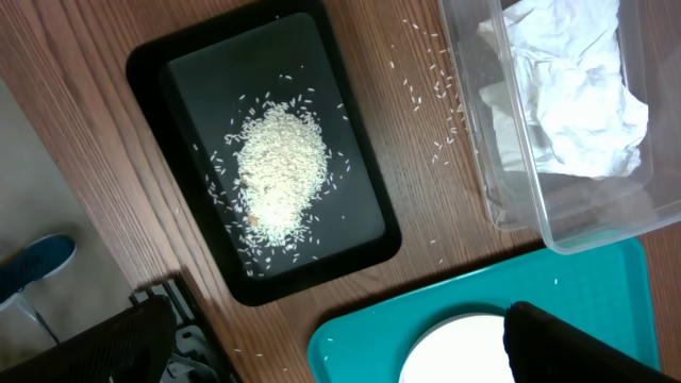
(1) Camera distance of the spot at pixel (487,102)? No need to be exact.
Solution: 35 cm.
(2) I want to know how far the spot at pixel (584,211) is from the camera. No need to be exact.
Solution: 40 cm.
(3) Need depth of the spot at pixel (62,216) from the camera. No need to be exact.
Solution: 118 cm.
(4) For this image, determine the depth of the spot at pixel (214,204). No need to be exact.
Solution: 37 cm.
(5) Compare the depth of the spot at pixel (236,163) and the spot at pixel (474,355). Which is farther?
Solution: The spot at pixel (474,355).
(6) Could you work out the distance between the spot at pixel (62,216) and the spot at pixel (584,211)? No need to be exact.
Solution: 148 cm.
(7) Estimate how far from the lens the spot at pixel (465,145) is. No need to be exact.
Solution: 38 cm.
